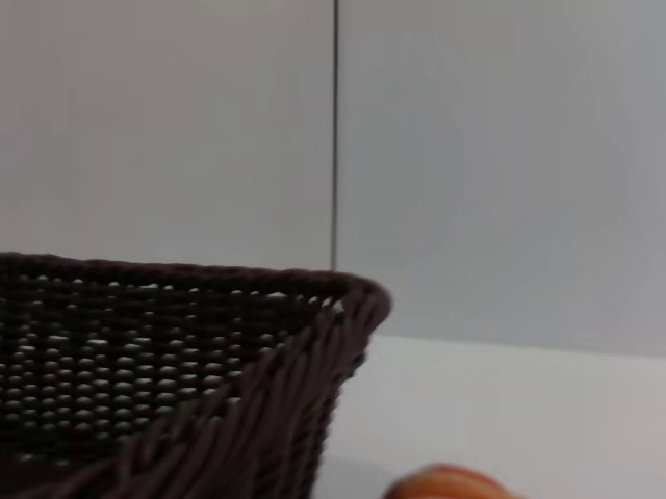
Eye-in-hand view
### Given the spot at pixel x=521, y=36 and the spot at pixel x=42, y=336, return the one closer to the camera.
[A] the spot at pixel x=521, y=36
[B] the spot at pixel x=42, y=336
B

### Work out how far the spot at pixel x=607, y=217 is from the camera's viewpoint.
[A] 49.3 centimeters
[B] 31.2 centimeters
A

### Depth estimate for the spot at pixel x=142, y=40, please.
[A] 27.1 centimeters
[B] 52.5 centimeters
B

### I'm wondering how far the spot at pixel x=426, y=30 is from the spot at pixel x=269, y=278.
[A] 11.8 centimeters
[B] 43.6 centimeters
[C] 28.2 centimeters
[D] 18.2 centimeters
C

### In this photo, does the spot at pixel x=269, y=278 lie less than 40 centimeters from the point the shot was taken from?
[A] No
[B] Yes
B

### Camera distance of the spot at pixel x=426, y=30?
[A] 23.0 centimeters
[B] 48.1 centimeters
B

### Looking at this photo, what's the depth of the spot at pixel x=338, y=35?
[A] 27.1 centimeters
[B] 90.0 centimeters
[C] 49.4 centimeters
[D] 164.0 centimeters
C

